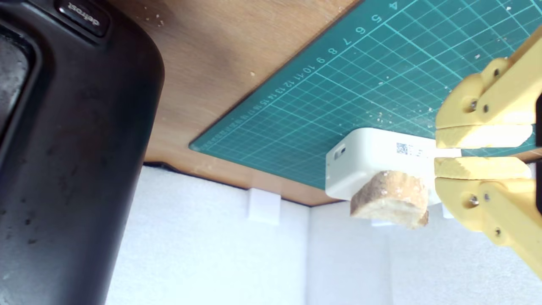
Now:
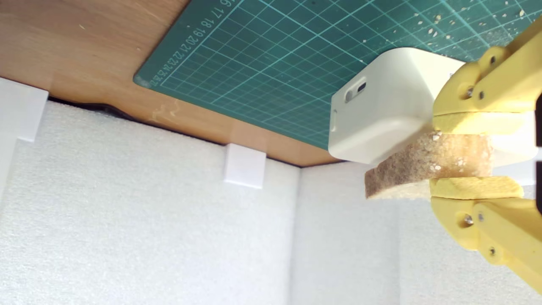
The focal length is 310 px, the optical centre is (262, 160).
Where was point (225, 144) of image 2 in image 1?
[248, 188]
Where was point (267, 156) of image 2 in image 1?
[282, 198]
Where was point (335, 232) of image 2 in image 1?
[340, 259]
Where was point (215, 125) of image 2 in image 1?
[242, 174]
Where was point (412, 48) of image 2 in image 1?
[371, 127]
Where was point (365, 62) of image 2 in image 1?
[343, 135]
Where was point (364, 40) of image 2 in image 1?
[340, 124]
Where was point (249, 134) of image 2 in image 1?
[267, 181]
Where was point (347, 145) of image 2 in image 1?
[337, 187]
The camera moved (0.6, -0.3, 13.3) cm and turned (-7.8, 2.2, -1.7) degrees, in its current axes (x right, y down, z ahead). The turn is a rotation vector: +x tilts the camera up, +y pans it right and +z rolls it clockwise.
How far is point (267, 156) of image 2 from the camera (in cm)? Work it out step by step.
Same point in image 1: (282, 198)
Lens distortion: small
Without the rotation = (282, 198) rotated by (7.8, -2.2, 1.7) degrees = (269, 156)
Disparity in x = 269 - 267 = 2 px, too small to triangulate
Estimated depth ~ 55.5 cm
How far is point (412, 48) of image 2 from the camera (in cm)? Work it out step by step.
Same point in image 1: (371, 127)
Lens distortion: small
Without the rotation = (371, 127) rotated by (7.8, -2.2, 1.7) degrees = (362, 87)
Disparity in x = 362 - 412 = -50 px
Pixels from centre = 362 - 262 = 100 px
Depth = (focal length * move right - pixels from centre * move ahead) / disparity = (310 * 0.6 - 100 * 13.3) / (-50) = (186 - 1330) / (-50) = -1144 / (-50) = 22.9 cm
